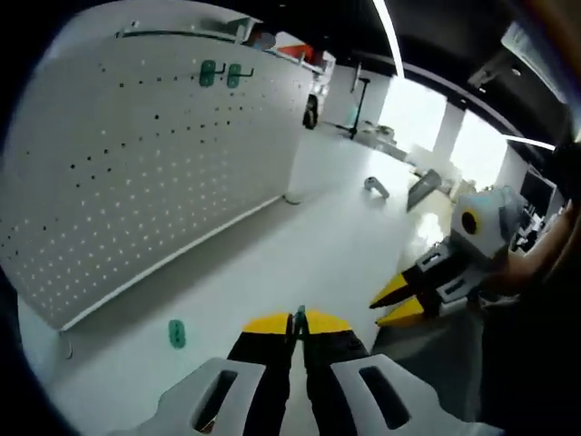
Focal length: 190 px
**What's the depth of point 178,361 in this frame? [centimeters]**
18.1 centimetres or so.

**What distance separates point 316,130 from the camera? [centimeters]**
Estimated at 179.9 centimetres.

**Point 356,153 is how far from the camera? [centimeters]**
Looks like 128.8 centimetres.

